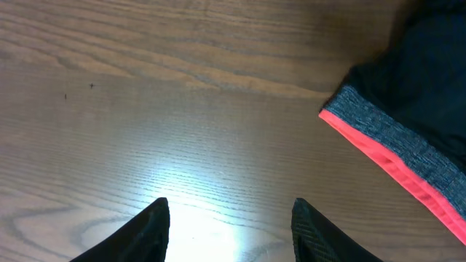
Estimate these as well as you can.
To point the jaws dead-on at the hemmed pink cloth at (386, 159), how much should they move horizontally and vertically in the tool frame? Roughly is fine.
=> right 0.18 metres; down 0.07 metres
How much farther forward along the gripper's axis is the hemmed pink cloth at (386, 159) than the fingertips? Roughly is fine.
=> approx. 0.16 metres
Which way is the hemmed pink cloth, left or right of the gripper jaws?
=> right
